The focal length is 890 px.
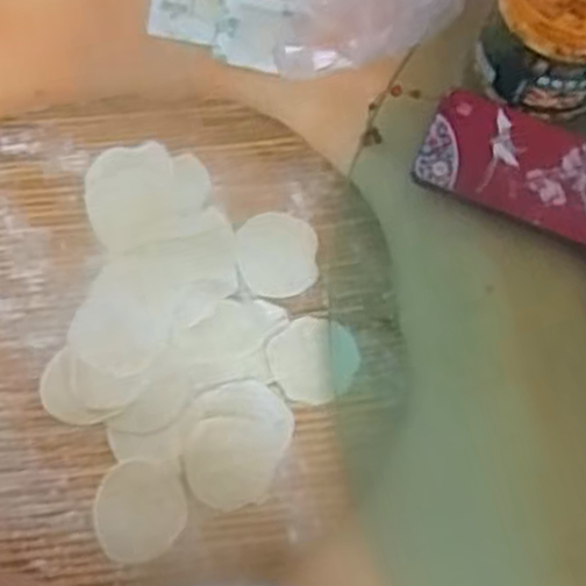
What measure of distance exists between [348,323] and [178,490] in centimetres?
15.5

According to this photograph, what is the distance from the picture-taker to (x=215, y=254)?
24.02 inches

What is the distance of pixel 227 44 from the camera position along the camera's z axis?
0.689 meters

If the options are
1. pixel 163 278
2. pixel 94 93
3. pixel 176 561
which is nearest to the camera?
pixel 176 561

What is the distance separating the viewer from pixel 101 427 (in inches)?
21.93

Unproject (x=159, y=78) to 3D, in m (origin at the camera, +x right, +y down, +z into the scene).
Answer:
(-0.098, -0.156, 0.676)

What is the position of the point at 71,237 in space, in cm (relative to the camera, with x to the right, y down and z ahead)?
(-15.1, -3.7, 61.4)

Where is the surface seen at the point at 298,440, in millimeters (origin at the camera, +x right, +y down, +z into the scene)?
(3, 94, 566)

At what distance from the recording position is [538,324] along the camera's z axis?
23.93 inches

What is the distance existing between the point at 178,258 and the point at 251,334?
7.3 cm

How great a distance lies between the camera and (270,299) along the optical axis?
1.961 ft

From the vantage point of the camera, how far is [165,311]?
58.4 cm

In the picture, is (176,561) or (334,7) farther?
(334,7)

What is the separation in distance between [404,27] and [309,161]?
11.5 cm

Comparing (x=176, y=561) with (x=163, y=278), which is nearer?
(x=176, y=561)

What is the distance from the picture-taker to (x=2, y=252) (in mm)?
608

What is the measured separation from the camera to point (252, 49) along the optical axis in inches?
26.93

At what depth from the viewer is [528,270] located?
614mm

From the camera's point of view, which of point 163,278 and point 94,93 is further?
point 94,93

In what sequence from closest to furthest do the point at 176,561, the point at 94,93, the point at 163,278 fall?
the point at 176,561 < the point at 163,278 < the point at 94,93

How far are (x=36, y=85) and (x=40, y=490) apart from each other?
11.73 inches

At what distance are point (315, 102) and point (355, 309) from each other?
166 mm

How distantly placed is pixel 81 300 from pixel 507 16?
1.100ft
